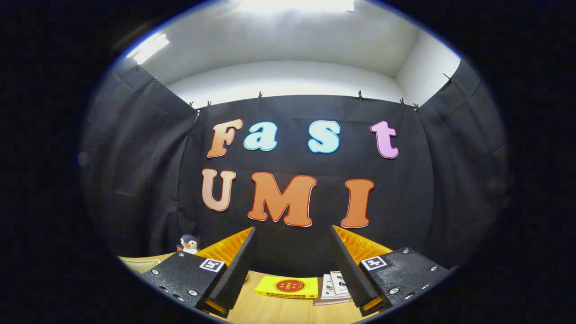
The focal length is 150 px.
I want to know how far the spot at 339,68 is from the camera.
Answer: 138.4 cm
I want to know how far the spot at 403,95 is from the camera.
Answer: 120.3 cm
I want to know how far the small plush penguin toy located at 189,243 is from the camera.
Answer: 51.1 cm
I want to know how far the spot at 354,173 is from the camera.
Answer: 74.6 cm
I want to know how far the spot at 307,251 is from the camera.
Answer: 64.7 cm
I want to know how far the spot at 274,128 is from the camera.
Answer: 93.6 cm
